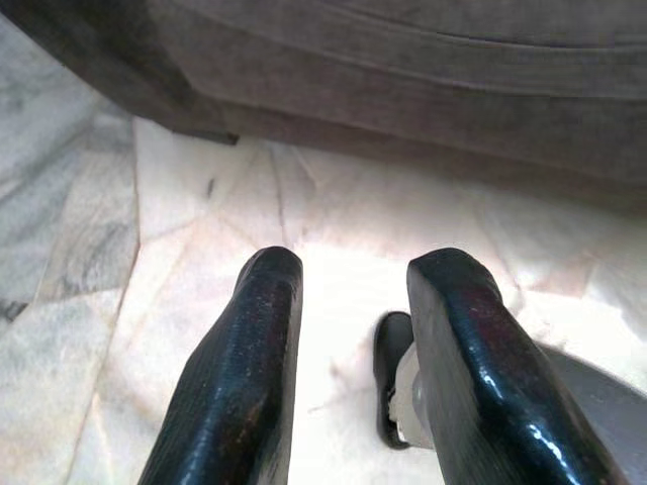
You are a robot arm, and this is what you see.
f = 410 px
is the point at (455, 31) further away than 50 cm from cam no
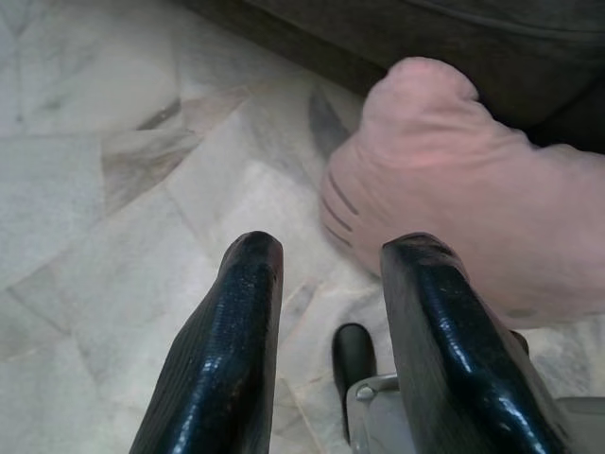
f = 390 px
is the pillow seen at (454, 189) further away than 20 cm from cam yes
